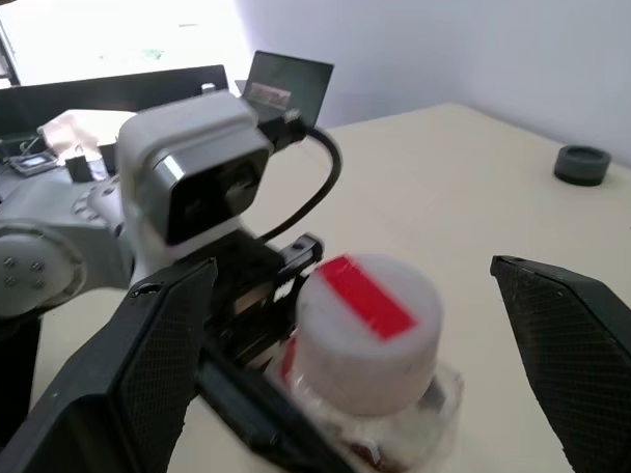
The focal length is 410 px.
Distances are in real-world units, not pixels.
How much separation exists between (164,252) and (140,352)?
11.2 centimetres

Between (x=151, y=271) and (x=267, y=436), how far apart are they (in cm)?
10.2

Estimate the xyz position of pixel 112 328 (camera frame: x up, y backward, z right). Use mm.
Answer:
(-15, -67, -34)

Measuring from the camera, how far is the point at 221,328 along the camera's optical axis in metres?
0.15

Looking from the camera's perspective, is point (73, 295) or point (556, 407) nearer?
point (556, 407)

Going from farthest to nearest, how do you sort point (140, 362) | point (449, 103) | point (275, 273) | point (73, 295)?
point (449, 103) > point (73, 295) > point (275, 273) > point (140, 362)

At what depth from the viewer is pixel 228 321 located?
0.16 meters

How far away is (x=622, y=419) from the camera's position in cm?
6.3

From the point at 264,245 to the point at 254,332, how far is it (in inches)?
1.57

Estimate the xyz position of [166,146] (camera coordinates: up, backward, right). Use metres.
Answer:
(0.029, -0.131, -0.048)

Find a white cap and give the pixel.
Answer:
[369, 325]

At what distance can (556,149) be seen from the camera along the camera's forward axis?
66.3cm

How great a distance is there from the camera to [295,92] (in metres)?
1.03

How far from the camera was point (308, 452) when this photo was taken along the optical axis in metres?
0.11

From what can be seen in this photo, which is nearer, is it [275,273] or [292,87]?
[275,273]

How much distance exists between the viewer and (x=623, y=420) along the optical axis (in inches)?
2.49

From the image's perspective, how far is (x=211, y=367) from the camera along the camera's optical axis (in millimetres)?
135

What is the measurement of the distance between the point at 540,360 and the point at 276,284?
0.11 m
